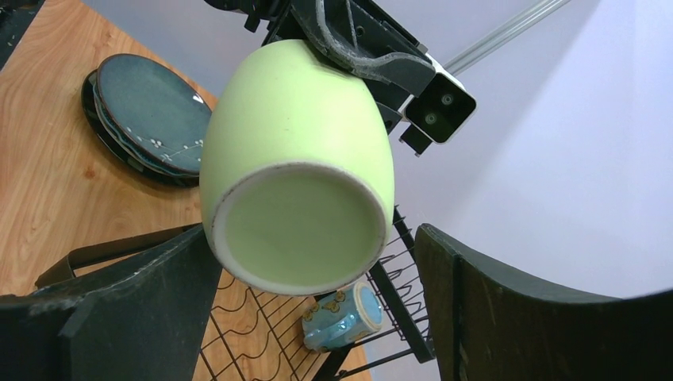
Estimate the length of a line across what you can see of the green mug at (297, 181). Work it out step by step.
True size ≈ 10.4 cm
Edges: (297, 40), (297, 294)
Size in pixels = 294 - 40 = 254 px
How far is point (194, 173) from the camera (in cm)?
50.7
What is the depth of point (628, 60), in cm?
68.2
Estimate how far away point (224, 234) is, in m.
0.105
